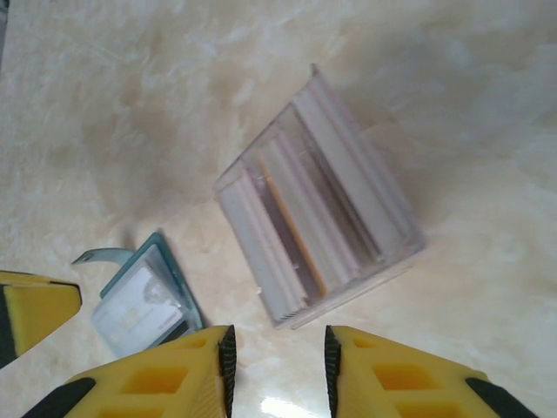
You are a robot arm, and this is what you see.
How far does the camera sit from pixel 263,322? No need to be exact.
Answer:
25 centimeters
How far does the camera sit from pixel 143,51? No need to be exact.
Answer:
36 centimeters
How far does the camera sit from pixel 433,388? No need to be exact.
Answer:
6 centimeters
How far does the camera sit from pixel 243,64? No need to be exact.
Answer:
29 centimeters
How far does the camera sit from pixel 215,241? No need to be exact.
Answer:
28 centimeters
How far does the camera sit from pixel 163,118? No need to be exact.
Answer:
33 centimeters
